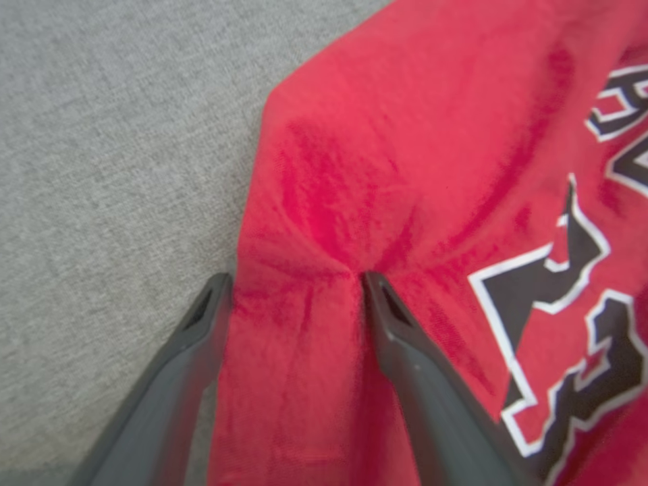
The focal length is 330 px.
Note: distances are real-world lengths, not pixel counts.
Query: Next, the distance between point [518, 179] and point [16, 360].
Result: 148 mm.
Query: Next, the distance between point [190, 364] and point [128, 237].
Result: 41 mm.
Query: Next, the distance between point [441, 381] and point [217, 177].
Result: 76 mm.
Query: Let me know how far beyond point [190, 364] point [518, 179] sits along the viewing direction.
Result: 33 mm.
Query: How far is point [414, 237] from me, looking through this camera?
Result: 98 mm.
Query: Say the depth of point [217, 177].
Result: 95 mm.
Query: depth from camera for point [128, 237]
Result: 88 mm.
